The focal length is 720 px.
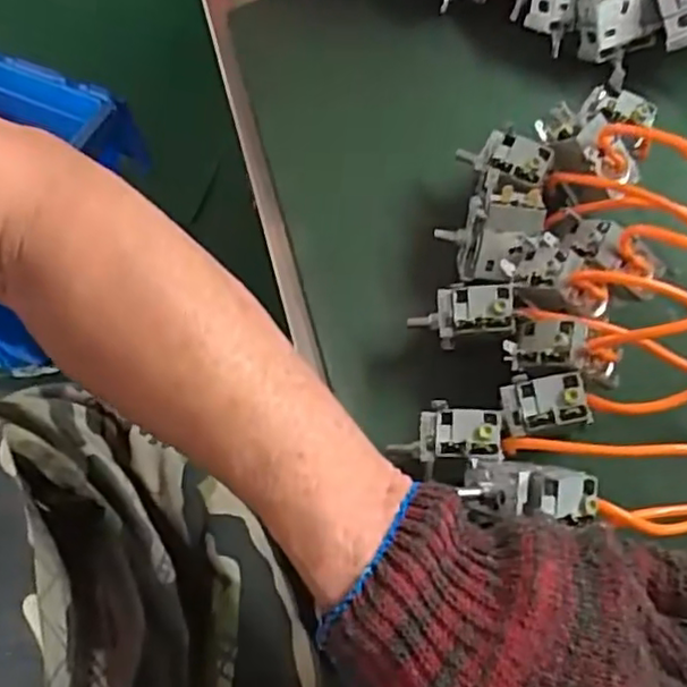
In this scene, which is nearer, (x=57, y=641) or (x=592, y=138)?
(x=57, y=641)

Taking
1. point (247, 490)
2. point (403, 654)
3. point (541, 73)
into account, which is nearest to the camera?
point (403, 654)

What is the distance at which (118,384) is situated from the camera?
28.9 cm

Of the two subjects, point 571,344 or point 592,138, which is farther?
point 592,138

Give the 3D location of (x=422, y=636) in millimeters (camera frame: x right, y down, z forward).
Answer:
(27, 99, 242)

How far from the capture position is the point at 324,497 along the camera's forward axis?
0.860 feet

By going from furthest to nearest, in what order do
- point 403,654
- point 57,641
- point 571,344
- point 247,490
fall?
point 571,344 → point 57,641 → point 247,490 → point 403,654

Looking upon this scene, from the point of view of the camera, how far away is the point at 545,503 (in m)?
0.29

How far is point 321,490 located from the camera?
0.26 m

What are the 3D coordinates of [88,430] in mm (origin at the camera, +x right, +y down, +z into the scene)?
(-159, 54, 455)

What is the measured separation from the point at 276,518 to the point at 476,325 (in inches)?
5.88

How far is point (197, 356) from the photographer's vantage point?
0.27 metres

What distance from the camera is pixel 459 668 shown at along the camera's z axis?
0.24m

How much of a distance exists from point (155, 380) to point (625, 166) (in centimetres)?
27.9

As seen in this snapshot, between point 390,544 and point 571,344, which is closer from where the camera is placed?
point 390,544

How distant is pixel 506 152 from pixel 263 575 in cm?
26.2

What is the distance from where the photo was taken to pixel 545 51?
0.49 metres

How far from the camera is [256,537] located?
1.302 feet

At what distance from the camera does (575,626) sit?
0.24 meters

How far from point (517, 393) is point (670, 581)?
10.8 centimetres

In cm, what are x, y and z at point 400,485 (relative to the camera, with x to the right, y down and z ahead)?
(2.2, 5.6, 28.1)

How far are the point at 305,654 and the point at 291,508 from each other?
136 mm

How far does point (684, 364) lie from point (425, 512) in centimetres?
16.9
